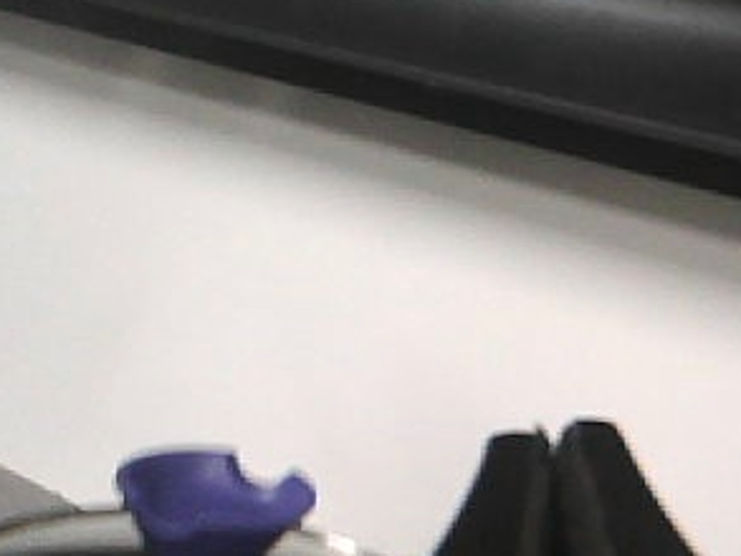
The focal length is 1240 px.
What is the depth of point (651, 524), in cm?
8.9
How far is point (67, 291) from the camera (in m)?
0.75
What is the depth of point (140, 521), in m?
0.36
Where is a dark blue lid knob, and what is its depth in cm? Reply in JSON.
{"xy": [211, 524], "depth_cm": 36.6}
